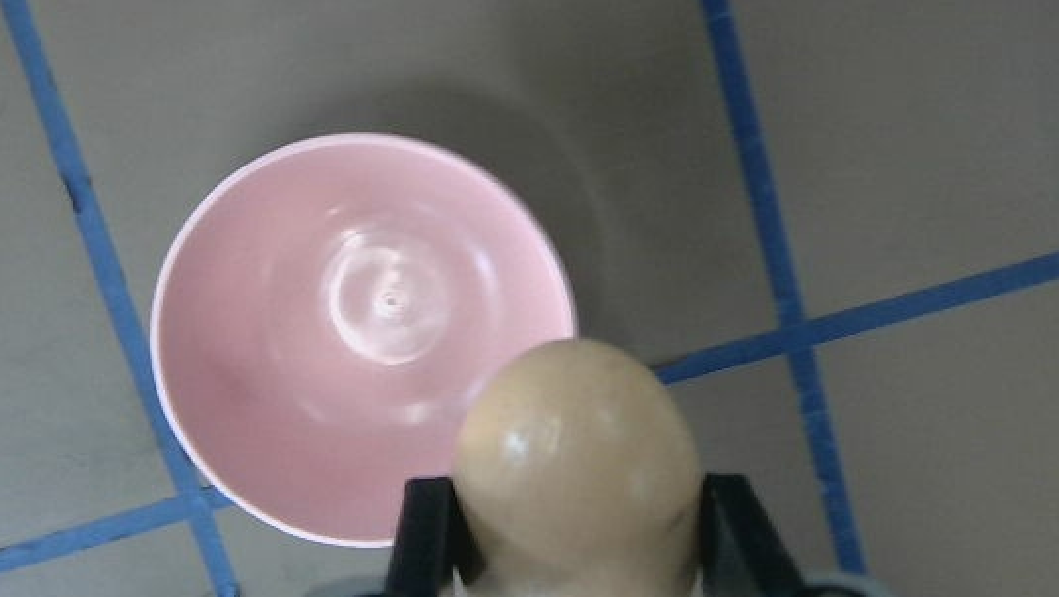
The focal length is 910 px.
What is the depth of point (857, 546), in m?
0.349
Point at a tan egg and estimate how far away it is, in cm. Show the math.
Location: (579, 475)
Opposite edges: (461, 506), (697, 506)
Size in the image = 697 - 461 = 236 px
True size ≈ 3.8 cm
Distance = focal length * true size / size in the image = 910 * 3.8 / 236 = 14.7 cm
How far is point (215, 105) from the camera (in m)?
0.330
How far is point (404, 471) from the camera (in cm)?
31.6
